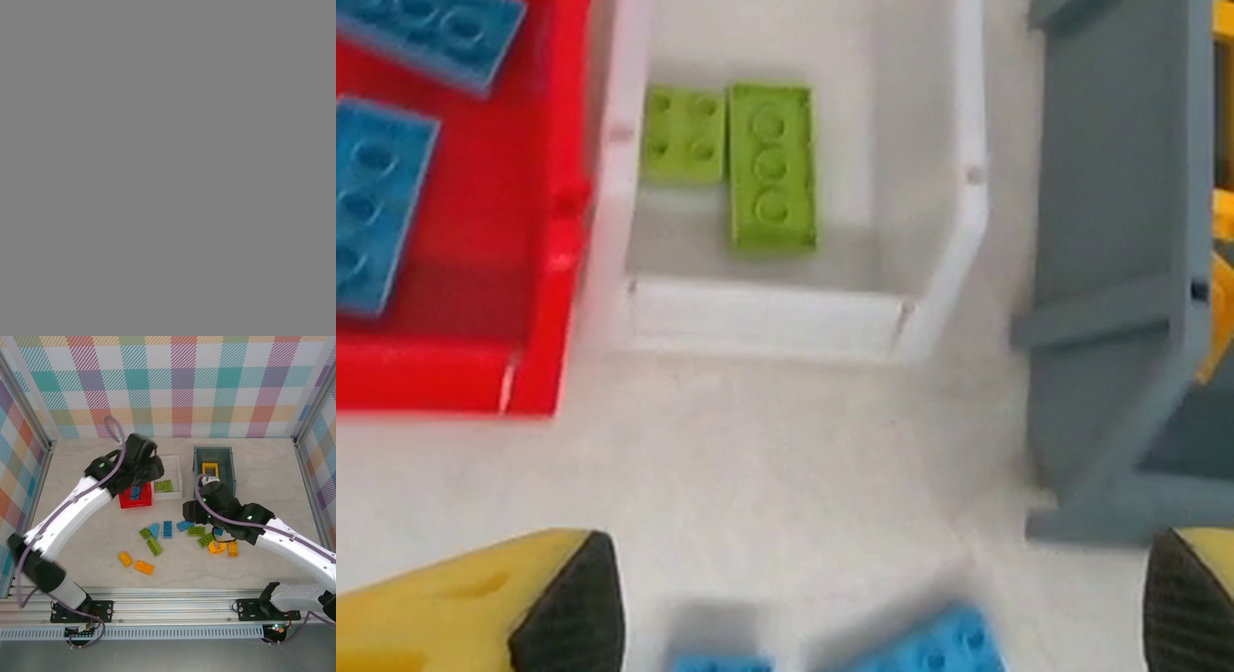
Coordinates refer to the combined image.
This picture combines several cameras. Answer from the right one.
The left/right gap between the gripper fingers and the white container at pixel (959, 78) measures 3 cm to the right.
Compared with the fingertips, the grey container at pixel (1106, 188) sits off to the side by 8 cm to the right.
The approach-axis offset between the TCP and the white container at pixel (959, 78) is 26 cm.
